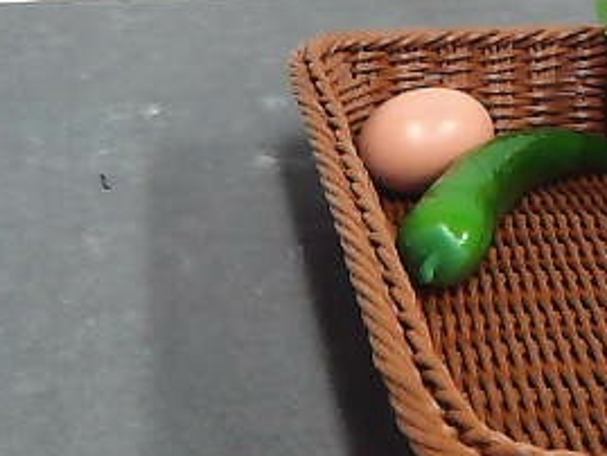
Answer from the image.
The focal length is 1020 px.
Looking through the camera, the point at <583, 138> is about 45.1 cm away.
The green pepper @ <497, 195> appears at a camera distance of 38.9 cm.
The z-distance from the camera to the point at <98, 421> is 32.2 cm.
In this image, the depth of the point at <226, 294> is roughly 38.9 cm.
